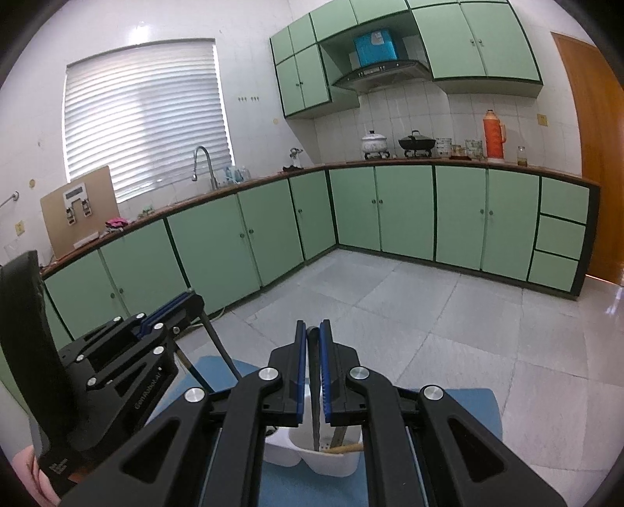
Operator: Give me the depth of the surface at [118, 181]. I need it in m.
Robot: 1.248 metres
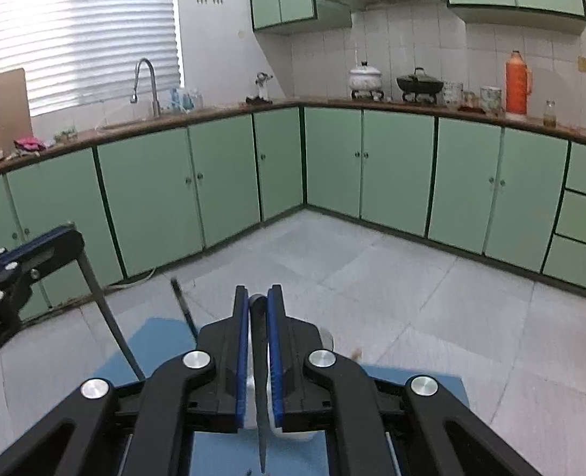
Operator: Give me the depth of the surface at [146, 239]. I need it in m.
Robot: 1.556 metres
